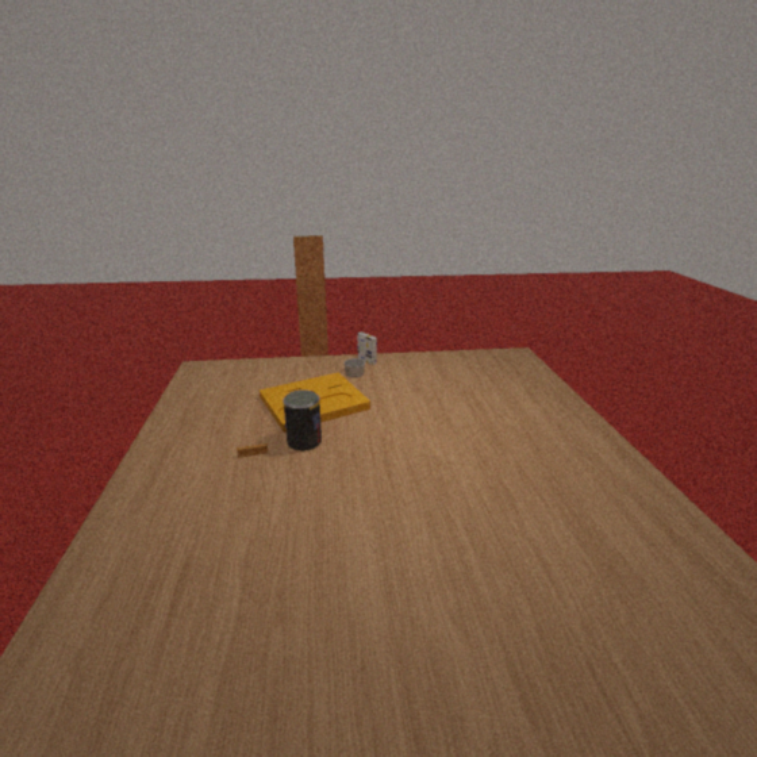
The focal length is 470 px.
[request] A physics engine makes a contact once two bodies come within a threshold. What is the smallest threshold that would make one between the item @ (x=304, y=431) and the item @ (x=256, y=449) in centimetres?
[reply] 4.1
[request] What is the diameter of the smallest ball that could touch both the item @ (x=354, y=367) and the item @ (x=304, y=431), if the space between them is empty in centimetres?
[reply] 28.7
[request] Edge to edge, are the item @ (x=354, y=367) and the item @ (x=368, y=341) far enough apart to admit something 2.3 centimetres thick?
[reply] yes
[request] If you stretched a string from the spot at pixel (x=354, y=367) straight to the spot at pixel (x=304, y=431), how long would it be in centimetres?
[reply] 35.9
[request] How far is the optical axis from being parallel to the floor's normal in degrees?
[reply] 64
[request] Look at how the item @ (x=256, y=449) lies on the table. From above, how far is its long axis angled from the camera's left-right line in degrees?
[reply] 17
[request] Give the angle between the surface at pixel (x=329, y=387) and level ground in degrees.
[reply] 1
